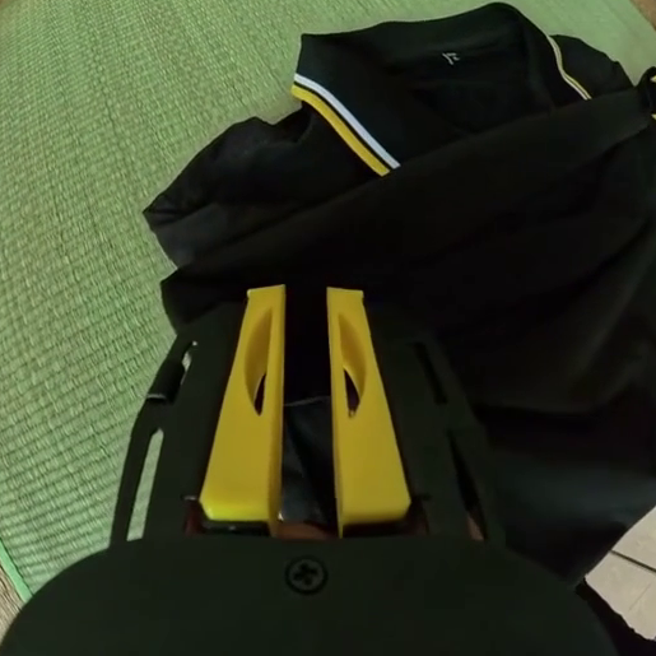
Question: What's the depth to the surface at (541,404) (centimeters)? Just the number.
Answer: 29.8

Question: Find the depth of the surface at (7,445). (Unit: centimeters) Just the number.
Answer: 25.0

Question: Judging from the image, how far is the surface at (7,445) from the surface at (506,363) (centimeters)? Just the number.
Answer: 48.0

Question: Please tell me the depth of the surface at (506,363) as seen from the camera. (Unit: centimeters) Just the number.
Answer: 30.4

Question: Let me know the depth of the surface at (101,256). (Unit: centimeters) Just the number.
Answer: 28.8

